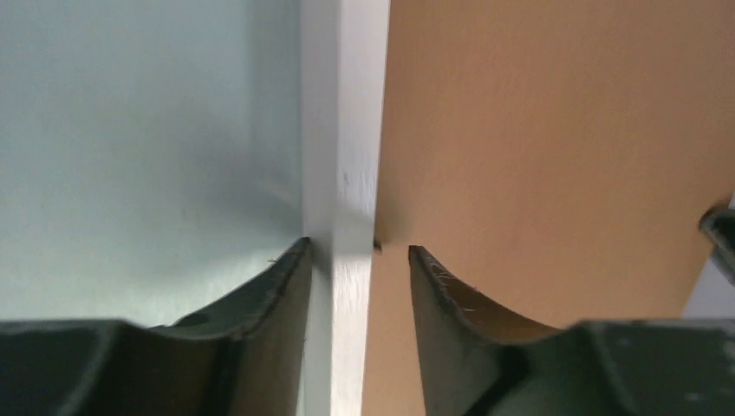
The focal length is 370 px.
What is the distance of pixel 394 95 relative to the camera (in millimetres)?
139

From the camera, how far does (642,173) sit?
0.780 ft

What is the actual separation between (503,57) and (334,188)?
0.09 meters

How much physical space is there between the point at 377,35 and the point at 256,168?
0.200 ft

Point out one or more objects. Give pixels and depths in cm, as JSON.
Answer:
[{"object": "backing board", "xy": [537, 130], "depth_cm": 18.2}, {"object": "table", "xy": [130, 130], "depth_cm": 10.6}]

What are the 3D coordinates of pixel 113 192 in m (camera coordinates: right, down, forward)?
(-0.076, -0.005, 0.109)

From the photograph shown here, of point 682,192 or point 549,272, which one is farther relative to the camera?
point 682,192

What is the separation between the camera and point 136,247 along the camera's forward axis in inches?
4.66

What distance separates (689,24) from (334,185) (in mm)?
229

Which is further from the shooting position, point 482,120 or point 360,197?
point 482,120

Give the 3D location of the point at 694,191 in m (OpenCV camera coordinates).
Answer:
(0.240, -0.014, 0.272)

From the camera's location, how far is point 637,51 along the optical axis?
19.7cm

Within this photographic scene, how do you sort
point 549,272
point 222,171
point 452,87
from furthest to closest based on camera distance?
point 549,272, point 452,87, point 222,171

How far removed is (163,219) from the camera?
12.0 cm

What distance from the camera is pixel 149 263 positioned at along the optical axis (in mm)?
122

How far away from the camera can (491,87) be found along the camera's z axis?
0.524 feet

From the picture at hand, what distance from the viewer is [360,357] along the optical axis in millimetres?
165

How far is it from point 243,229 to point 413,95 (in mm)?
82
